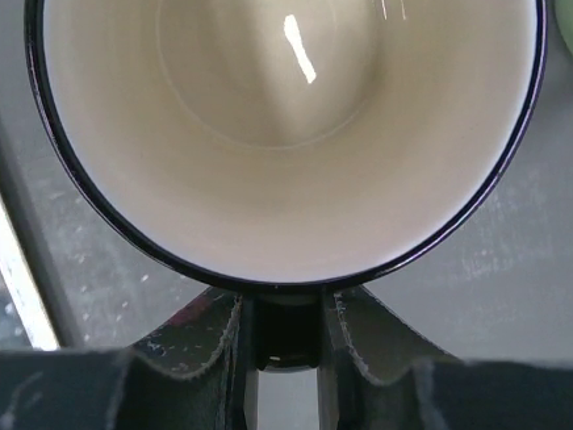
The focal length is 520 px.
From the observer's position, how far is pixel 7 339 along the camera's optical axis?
10.35 inches

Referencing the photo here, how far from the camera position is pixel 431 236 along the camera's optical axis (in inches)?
3.87

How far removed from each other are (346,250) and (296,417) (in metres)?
0.197

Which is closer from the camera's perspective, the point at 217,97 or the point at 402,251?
the point at 402,251

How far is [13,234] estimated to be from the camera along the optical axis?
0.777 feet

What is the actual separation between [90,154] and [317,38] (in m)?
0.075

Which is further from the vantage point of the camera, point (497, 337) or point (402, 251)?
point (497, 337)

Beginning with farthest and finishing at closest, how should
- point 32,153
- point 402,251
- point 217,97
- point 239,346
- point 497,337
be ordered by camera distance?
point 497,337 > point 32,153 > point 217,97 > point 402,251 > point 239,346

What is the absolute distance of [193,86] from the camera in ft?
0.432

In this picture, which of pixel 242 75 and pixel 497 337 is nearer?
pixel 242 75

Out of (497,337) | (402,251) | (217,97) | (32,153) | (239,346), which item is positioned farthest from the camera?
(497,337)

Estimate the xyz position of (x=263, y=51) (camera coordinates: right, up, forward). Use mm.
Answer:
(-6, 44, 137)

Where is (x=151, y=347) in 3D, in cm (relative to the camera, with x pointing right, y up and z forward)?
(-2.0, -1.9, 7.8)

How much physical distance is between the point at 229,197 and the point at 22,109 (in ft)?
0.514

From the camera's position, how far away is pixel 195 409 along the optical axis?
0.154 ft

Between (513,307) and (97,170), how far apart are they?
0.714 ft

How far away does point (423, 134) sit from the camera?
0.110 m

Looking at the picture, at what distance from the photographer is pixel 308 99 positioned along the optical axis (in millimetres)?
140

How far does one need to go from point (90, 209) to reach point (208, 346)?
180 mm

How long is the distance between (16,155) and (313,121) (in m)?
0.157

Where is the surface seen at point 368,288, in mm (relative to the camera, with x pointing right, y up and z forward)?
(39, -35, 247)

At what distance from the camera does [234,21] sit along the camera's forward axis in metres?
0.133

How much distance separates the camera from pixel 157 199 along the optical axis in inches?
4.03
